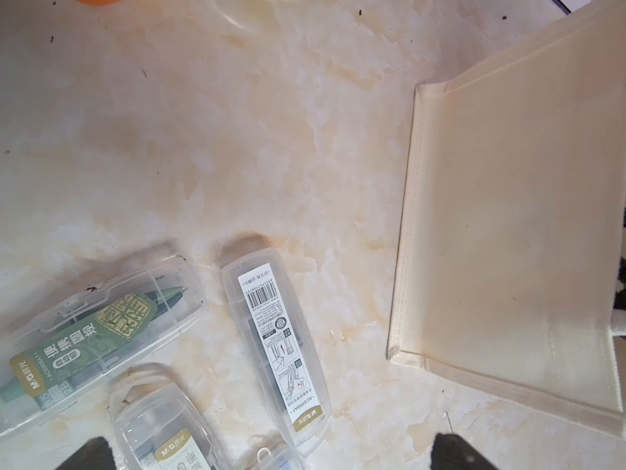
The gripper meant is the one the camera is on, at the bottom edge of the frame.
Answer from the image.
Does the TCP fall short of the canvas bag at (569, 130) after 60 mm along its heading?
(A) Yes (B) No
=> A
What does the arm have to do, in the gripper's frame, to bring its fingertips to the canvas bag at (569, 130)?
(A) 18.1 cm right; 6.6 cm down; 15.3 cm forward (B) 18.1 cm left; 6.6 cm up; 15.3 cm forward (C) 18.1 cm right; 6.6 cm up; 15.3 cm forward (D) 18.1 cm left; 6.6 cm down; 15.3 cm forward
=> C
